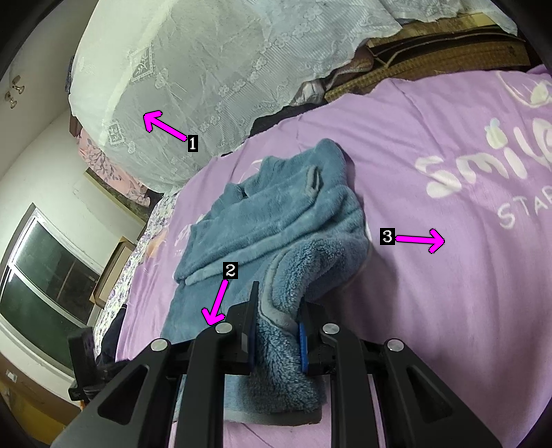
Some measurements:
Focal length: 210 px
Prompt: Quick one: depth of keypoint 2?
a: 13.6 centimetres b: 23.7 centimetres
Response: b

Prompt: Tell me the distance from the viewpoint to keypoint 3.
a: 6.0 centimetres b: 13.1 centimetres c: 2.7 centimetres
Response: b

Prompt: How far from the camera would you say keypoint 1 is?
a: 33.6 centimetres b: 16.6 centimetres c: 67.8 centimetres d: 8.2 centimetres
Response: c

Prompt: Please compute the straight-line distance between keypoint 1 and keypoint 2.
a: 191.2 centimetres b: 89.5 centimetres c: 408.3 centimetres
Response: b

